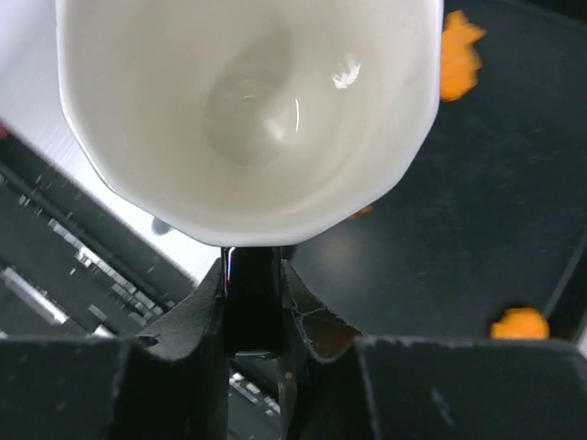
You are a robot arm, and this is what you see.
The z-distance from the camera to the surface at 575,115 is 0.322 m.
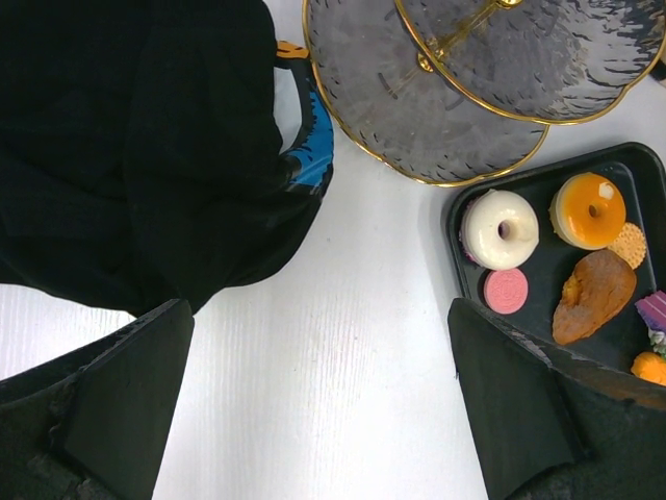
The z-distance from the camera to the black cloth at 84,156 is 0.283 m.
